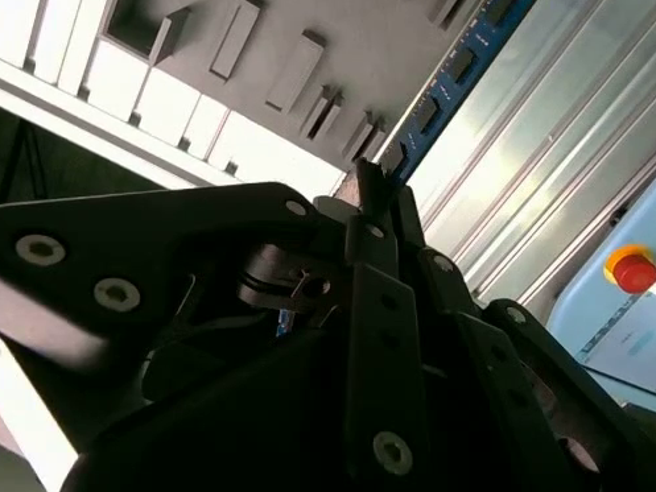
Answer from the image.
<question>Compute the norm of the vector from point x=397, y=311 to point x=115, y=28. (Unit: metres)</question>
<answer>0.314m.</answer>
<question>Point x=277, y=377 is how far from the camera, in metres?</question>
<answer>0.076m.</answer>
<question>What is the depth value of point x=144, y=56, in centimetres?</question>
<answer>32.6cm.</answer>
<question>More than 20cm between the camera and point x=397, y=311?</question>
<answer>No.</answer>
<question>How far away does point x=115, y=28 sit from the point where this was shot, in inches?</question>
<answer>12.9in.</answer>
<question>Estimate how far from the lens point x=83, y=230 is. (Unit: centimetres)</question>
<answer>8.1cm.</answer>
